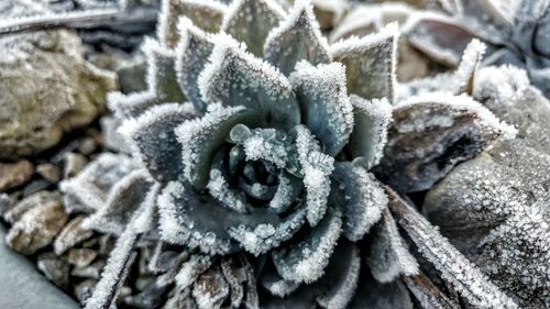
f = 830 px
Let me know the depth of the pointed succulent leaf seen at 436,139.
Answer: Looks like 25.1 centimetres.
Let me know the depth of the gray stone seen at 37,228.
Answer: Looks like 26.6 centimetres.
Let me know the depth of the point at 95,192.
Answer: Looks like 27.0 centimetres.
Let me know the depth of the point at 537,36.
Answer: Looks like 28.8 centimetres.
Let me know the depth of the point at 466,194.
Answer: Looks like 24.8 centimetres.
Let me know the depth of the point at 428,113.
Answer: Looks like 25.0 centimetres.
